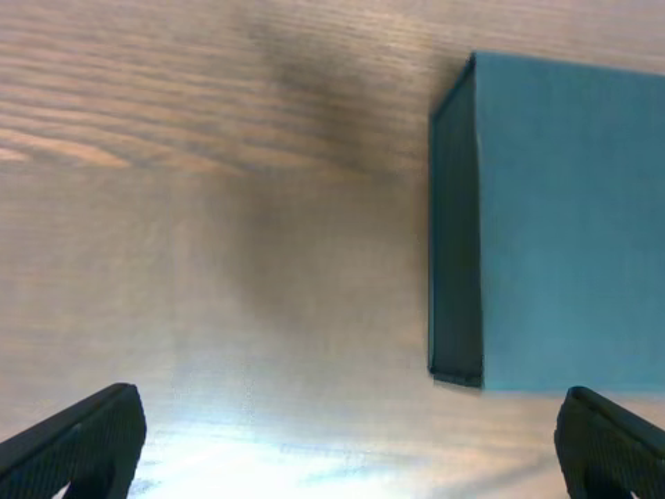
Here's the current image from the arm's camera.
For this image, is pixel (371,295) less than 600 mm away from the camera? Yes.
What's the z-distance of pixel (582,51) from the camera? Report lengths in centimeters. 35.3
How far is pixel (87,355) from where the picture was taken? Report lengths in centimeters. 26.7
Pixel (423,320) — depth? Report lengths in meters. 0.294
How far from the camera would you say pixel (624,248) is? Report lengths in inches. 9.0
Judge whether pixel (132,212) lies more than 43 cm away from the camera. No.
